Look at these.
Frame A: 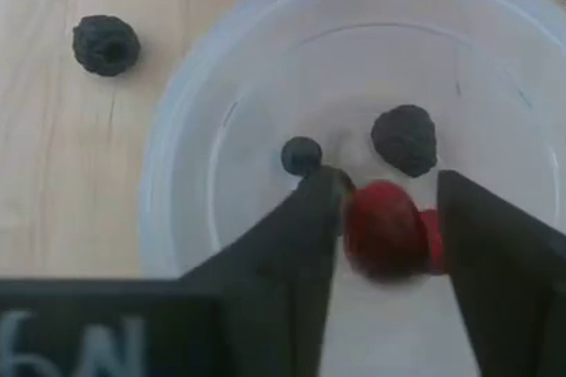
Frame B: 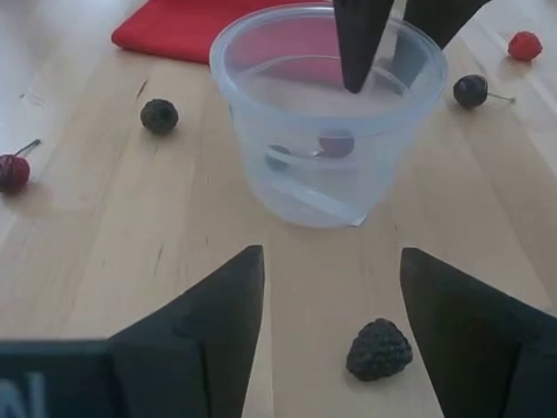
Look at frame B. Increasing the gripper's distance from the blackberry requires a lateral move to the left.
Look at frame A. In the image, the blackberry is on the left.
